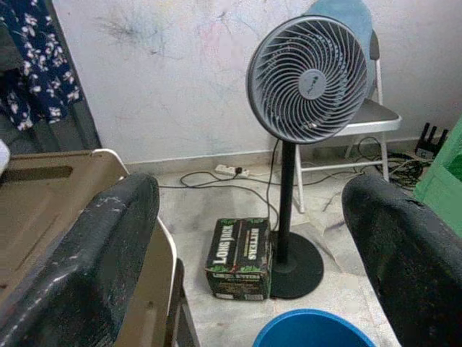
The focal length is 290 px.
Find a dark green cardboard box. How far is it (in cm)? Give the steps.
Pixel: (240, 257)
Opposite edges: (238, 219), (238, 299)
Size in the image = 299 - 219 = 80 px
Physical size: about 25.2 cm
Distance = focal length * physical size / size in the image = 290 * 25.2 / 80 = 91.3 cm
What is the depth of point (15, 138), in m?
0.842
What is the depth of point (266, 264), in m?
0.871
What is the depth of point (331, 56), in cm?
59.3
